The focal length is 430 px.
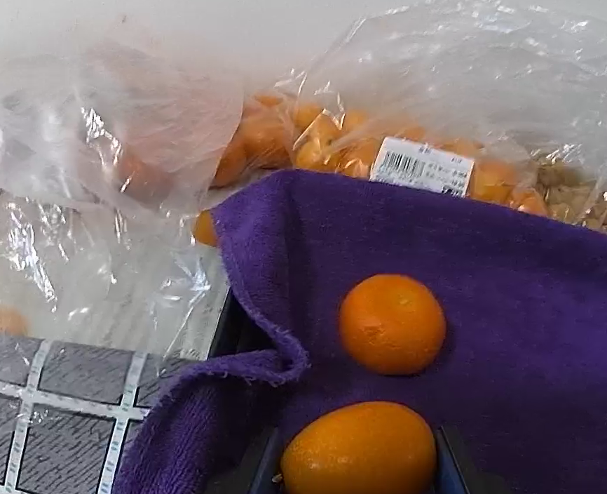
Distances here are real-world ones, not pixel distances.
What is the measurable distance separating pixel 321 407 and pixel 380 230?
95mm

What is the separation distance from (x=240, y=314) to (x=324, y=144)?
6.04 inches

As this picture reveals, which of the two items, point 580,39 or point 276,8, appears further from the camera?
point 276,8

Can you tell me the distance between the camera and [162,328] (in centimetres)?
16.0

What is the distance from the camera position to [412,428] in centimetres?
9.9

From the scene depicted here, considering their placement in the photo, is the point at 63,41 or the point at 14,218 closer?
the point at 14,218

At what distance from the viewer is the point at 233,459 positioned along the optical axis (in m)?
0.11

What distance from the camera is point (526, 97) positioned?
10.67 inches

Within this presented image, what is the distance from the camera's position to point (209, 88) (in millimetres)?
259

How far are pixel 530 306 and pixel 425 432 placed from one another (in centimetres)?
12.8

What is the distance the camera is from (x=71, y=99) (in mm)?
200

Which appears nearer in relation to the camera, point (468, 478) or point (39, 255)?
point (468, 478)

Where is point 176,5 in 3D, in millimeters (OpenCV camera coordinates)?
(-107, -200, 302)

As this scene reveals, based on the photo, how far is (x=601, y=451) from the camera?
5.17 inches

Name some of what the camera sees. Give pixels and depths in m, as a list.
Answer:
- round mandarin (393, 324): 0.146 m
- purple towel (539, 331): 0.182 m
- oval orange kumquat (360, 459): 0.091 m

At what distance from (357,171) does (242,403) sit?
0.17 metres

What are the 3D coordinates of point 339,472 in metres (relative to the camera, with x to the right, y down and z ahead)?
(0.008, 0.052, 0.090)

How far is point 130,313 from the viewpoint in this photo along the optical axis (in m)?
0.16
